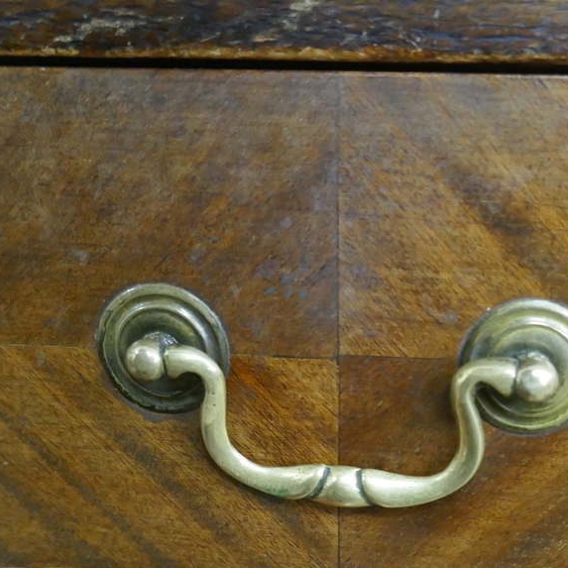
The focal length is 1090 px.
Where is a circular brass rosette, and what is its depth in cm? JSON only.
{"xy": [541, 341], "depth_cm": 24.4}
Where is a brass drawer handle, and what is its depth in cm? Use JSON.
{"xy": [490, 356], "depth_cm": 24.7}
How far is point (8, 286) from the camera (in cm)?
26.0
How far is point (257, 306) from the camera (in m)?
0.253
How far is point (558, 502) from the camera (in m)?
0.258
